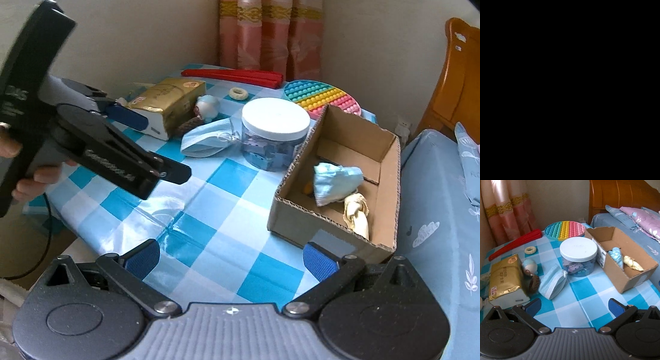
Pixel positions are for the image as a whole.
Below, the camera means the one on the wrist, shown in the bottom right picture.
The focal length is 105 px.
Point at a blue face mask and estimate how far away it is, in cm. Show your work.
Location: (553, 283)
Edge pixels: (542, 295), (563, 270)
Size in the image = sqrt((563 - 542)^2 + (295 - 270)^2) = 33 px
Actual size ≈ 8.2 cm
Depth = focal length * actual size / size in the image = 105 * 8.2 / 33 = 26.1 cm
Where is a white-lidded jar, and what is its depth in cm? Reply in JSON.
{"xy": [578, 256], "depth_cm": 24.3}
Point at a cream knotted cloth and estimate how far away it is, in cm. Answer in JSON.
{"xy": [632, 264], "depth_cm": 28.5}
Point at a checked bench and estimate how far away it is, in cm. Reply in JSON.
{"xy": [587, 299], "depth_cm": 24.6}
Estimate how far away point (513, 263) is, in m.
0.244
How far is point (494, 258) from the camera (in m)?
0.359
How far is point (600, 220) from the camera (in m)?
0.941
